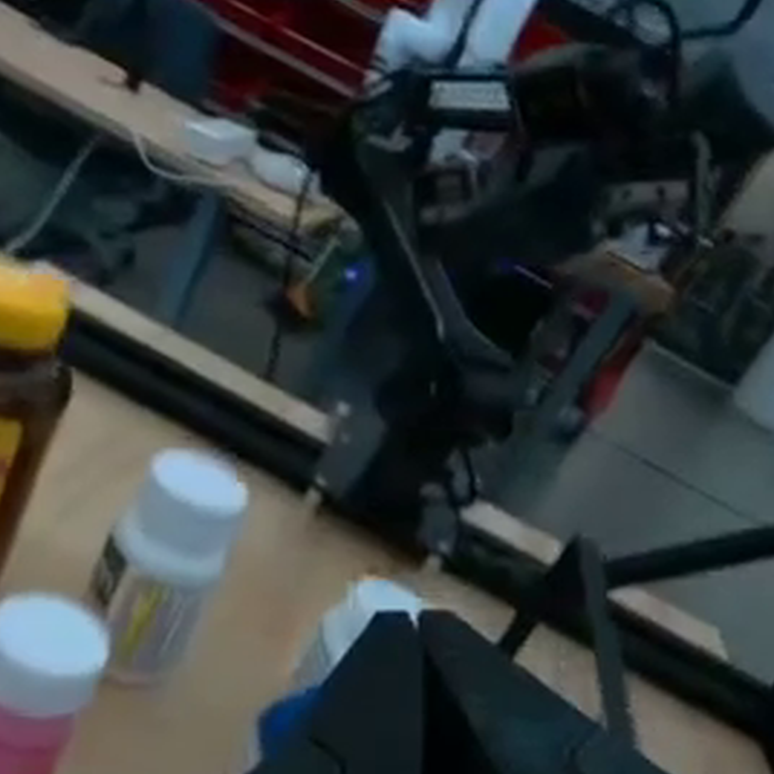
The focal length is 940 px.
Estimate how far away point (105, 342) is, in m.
0.802
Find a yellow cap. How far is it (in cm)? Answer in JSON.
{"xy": [4, 301], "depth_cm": 34.8}
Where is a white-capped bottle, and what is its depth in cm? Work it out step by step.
Pixel: (166, 553)
Endpoints: (110, 673), (211, 456)
Apparent size = √((211 − 110)² + (673 − 456)²) = 239 px
Real size ≈ 10.3 cm
Depth = focal length × real size ÷ apparent size = 940 × 10.3 ÷ 239 = 40.5 cm
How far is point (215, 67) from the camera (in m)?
3.126
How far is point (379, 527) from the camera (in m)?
0.748
